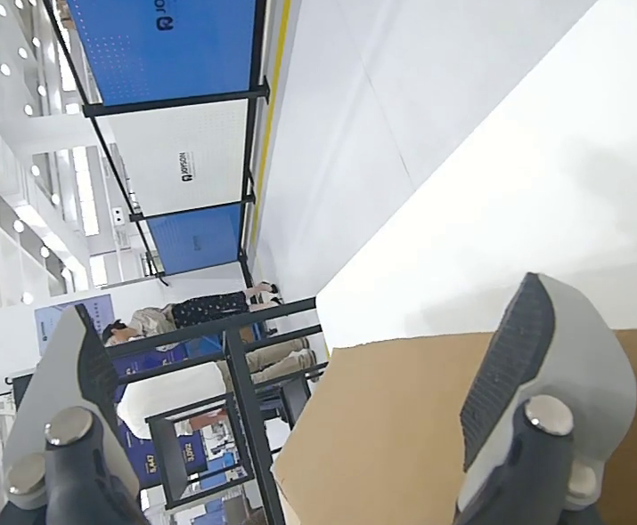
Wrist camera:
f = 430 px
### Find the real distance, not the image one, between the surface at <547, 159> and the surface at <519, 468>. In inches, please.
7.6

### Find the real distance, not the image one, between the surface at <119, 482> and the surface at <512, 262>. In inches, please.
9.7

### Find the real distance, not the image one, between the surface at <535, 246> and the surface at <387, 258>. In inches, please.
8.6

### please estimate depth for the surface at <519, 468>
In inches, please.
2.7

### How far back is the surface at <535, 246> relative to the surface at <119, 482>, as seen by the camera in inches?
6.5

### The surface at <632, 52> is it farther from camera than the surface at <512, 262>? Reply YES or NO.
NO.

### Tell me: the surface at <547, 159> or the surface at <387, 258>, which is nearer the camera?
surface at <547, 159>

